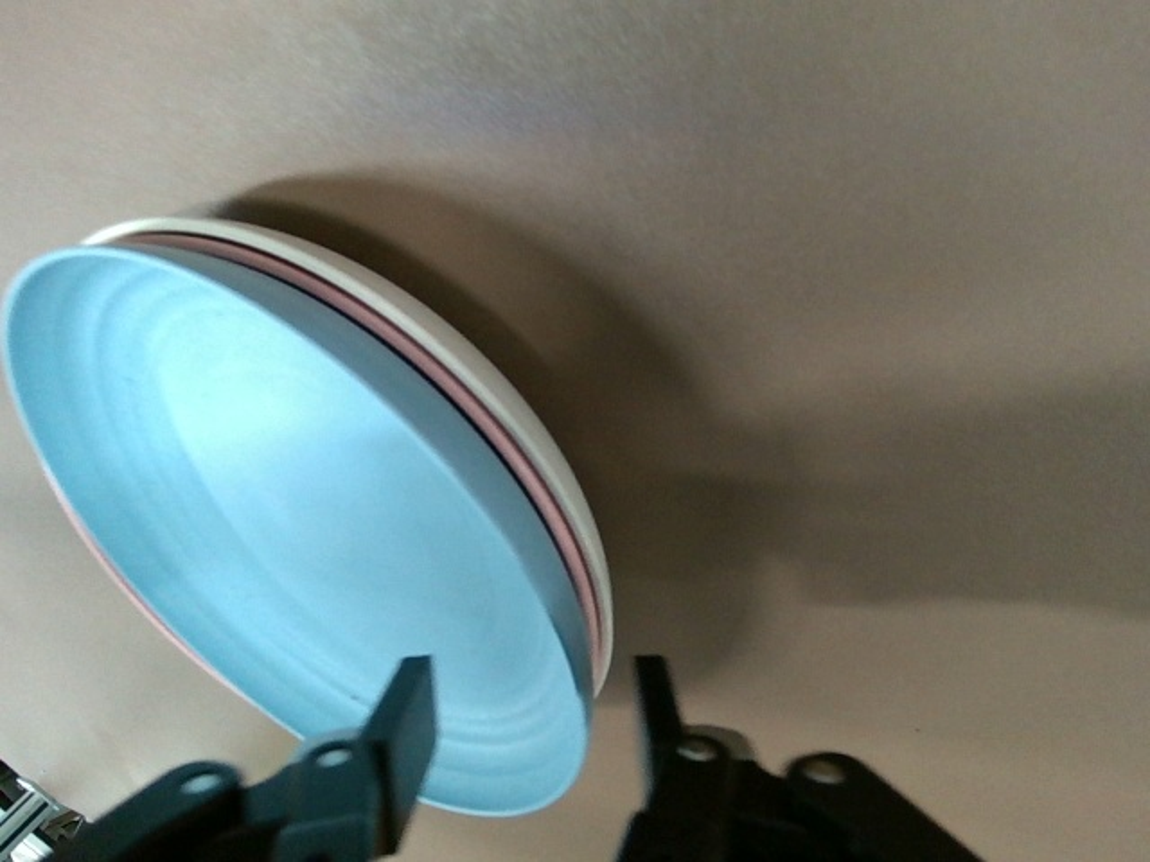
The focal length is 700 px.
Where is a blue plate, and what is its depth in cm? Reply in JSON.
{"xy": [268, 505], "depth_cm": 23.4}
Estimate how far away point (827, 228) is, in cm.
12.9
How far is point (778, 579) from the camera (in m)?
0.184
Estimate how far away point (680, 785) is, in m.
0.105
